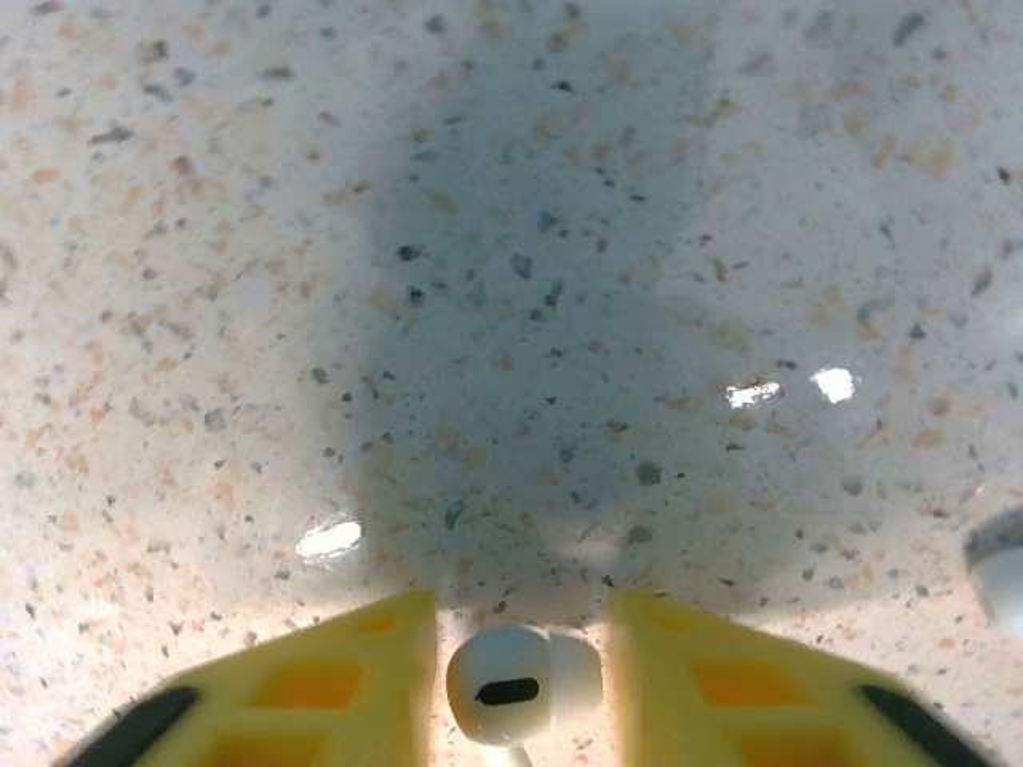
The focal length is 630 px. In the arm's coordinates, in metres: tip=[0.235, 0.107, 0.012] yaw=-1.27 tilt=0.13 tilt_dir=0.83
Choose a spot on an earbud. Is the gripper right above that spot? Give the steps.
Earbud: pixel (517, 678)
Going straight down, the gripper lands at: (523, 622)
Offset right in the picture ≈ 0.000 m
Offset up in the picture ≈ -0.002 m
Picture right, in the arm's axes = (cos(yaw), sin(yaw)) = (cos(-1.27), sin(-1.27)) = (0.296, -0.955)
Picture up, in the arm's axes = (-sin(yaw), cos(yaw)) = (0.955, 0.296)
Move = offset right · picture right + offset up · picture up = 0.000 · (0.296, -0.955) + (-0.002) · (0.955, 0.296) = (-0.002, -0.001) m
Goal = tip + move = (0.235, 0.107) + (-0.002, -0.001) = (0.233, 0.106) m
Length of the move = √((-0.002)² + (-0.001)²) = 0.002 m
Lined up (within 0.02 m)? 0.002 < 0.02, so yes
